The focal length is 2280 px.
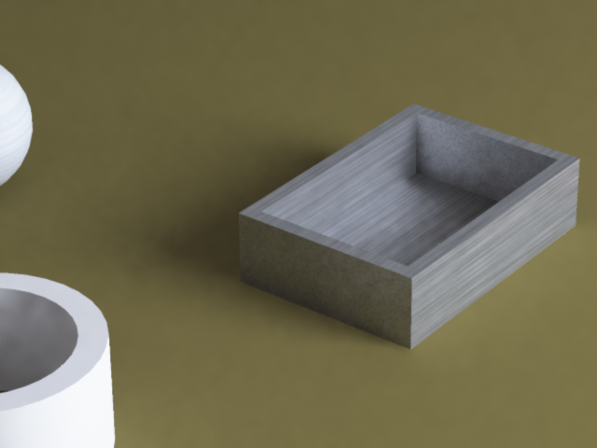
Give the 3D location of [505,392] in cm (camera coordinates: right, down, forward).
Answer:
(8.2, 6.7, 90.5)

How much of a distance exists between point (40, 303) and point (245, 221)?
0.117 meters

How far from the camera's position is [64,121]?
111.4 centimetres

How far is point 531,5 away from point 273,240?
0.329 m

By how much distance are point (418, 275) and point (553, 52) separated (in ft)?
0.960

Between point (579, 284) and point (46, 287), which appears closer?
point (46, 287)

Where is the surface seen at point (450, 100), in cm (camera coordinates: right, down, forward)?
(7.5, -6.1, 113.1)

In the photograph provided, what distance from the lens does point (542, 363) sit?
0.923 meters

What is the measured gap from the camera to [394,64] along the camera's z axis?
1.167m

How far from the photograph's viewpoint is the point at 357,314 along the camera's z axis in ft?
3.096

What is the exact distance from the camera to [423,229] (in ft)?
3.324

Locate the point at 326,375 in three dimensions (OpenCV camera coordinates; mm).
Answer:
(11, 61, 917)

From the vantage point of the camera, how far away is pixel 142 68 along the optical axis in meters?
1.165

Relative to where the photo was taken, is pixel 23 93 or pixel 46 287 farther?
pixel 23 93

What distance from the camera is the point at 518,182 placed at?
102.3 cm

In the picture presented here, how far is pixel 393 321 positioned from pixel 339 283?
0.095 feet

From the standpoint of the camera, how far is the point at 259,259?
0.967 metres

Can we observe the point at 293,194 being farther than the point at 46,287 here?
Yes

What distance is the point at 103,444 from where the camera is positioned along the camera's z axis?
0.857 m

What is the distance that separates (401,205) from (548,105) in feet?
0.431

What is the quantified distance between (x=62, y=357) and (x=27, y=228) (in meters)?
0.148
